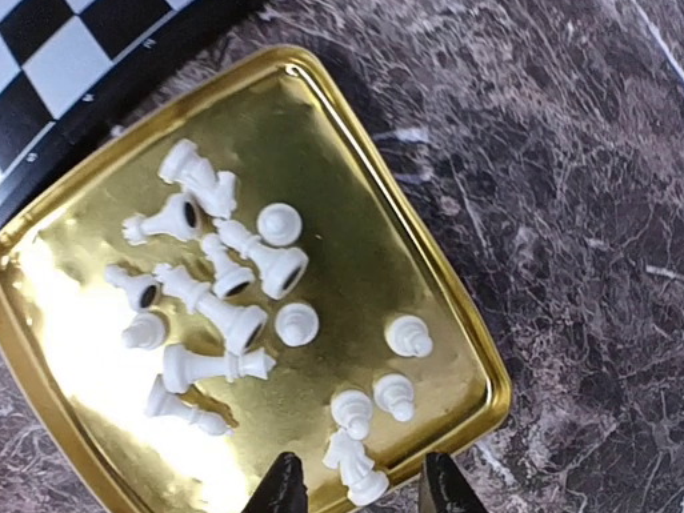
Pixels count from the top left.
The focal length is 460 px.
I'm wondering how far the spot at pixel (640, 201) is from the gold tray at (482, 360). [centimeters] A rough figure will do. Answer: Somewhere around 11 cm.
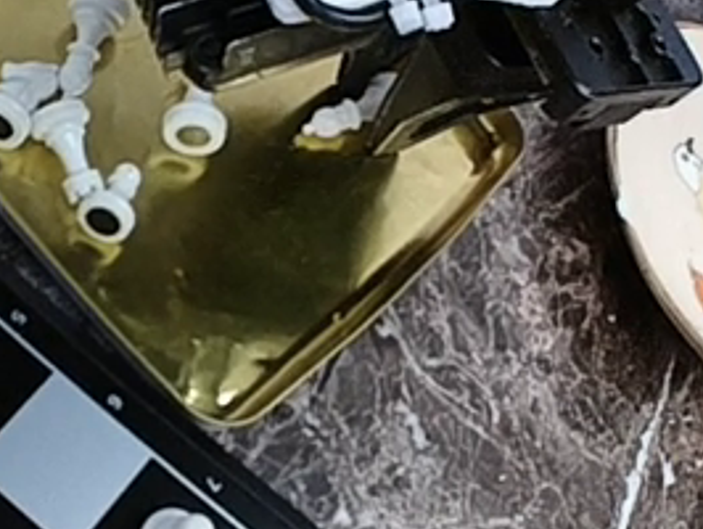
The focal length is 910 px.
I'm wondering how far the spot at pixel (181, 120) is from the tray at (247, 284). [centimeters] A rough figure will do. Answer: Somewhere around 5 cm.
